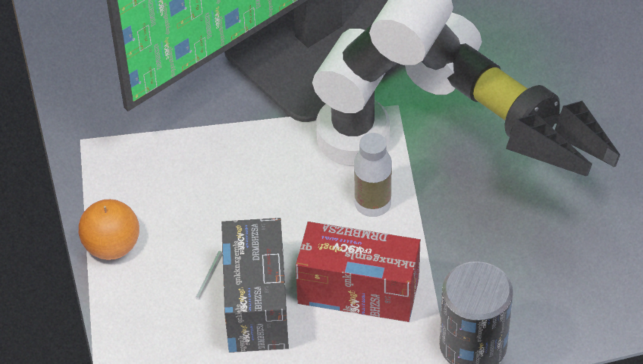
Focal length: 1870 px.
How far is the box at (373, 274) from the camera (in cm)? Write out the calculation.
True span: about 13.5 cm
Edges: (297, 262), (418, 281)
Span in pixels = sqrt((418 - 297)^2 + (281 - 262)^2) = 122 px
Distance = focal length * true span / span in pixels = 1870 * 13.5 / 122 = 206.9 cm
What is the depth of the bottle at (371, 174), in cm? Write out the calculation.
True span: about 4.2 cm
Edges: (354, 174), (391, 174)
Span in pixels = 391 - 354 = 37 px
Distance = focal length * true span / span in pixels = 1870 * 4.2 / 37 = 212.3 cm
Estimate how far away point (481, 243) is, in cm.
212.6
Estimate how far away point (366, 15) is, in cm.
233.1
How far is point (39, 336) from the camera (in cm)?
294.6
